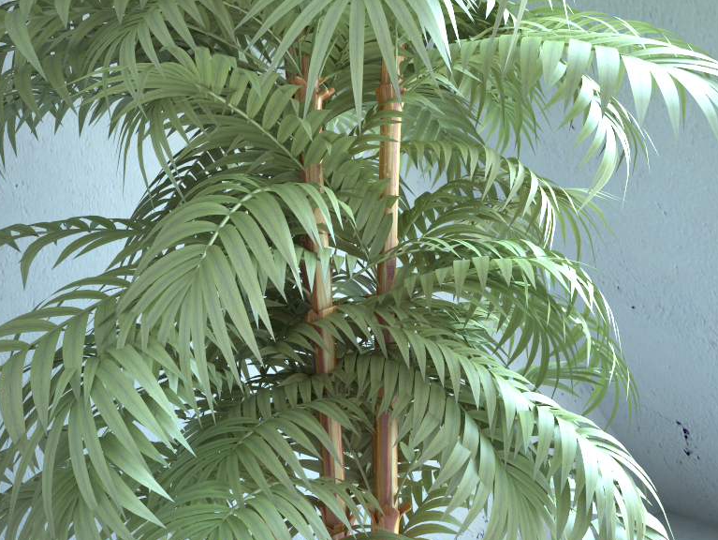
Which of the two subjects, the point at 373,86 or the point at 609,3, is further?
the point at 609,3

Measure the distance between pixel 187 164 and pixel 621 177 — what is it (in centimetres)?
103

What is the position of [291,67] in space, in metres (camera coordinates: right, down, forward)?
(-0.08, -0.24, 0.96)

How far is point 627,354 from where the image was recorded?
2.40m

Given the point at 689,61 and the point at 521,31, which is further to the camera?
the point at 521,31

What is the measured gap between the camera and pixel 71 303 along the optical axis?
1.87 metres

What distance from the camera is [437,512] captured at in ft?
3.45

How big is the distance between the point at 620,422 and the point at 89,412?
2.35 m

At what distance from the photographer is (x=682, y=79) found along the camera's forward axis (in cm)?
61

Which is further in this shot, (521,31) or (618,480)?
(521,31)

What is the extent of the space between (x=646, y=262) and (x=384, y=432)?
1.30 meters

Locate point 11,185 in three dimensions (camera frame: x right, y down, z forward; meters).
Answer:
(-0.75, -0.18, 1.80)

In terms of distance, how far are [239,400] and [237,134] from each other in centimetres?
32

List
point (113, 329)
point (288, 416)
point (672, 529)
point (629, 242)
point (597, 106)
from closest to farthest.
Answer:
point (113, 329)
point (597, 106)
point (288, 416)
point (629, 242)
point (672, 529)

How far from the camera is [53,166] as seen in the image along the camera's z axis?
1845mm

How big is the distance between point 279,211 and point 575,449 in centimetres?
35

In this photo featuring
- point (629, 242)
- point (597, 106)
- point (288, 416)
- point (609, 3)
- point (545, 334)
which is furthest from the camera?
point (629, 242)

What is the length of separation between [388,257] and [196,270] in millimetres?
301

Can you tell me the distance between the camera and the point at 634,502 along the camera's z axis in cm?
74

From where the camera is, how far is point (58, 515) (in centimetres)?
63

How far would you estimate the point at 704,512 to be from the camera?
2.73m

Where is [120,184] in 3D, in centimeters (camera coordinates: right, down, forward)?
(-55, -20, 192)

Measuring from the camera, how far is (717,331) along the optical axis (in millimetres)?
2059
